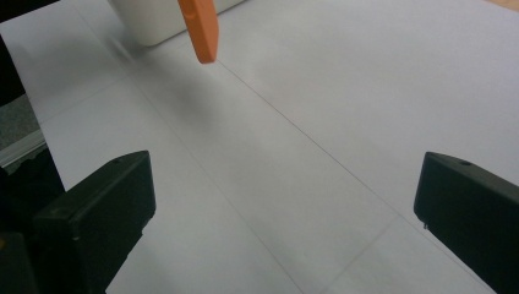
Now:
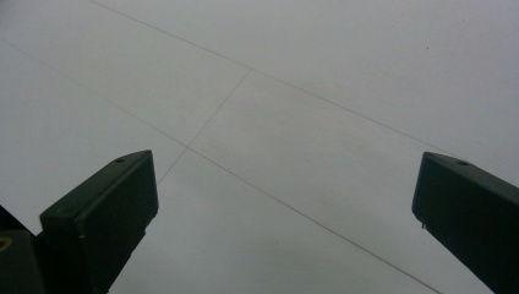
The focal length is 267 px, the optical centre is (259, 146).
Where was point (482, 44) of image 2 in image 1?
out of view
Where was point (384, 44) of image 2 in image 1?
out of view
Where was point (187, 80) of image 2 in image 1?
[319, 202]
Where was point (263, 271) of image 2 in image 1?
out of view
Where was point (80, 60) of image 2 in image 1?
[209, 139]
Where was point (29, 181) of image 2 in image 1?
[139, 276]
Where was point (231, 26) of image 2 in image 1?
[376, 143]
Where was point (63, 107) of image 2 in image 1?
[184, 192]
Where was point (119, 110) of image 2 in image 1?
[239, 217]
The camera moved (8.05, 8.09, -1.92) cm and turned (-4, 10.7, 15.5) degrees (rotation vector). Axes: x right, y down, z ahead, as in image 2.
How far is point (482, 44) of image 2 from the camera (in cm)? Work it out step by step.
In image 1: out of view, so can't triangulate
Estimated depth: about 23.7 cm
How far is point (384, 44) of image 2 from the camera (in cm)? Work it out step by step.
In image 1: out of view, so can't triangulate
Estimated depth: about 24.5 cm
